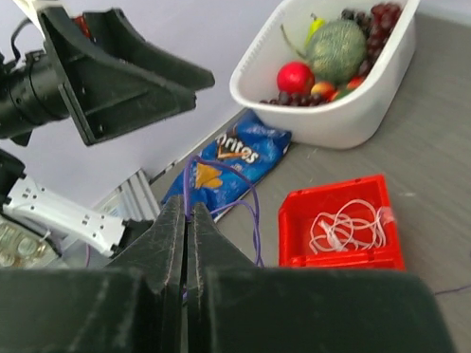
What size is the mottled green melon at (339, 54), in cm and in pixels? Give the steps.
Physical span: about 11.1 cm
Endpoints: (319, 29), (355, 74)
Span in the image = sqrt((355 - 319)^2 + (74 - 29)^2) = 58 px
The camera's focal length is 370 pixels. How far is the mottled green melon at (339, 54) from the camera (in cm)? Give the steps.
Distance from the camera = focal length * physical span / span in the image = 370 * 11.1 / 58 = 70.8 cm
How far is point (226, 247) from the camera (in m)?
0.093
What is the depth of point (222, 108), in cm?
97.2
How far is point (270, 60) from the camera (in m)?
0.794
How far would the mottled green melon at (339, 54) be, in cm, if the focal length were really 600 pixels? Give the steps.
Distance from the camera = focal length * physical span / span in the image = 600 * 11.1 / 58 = 114.8 cm
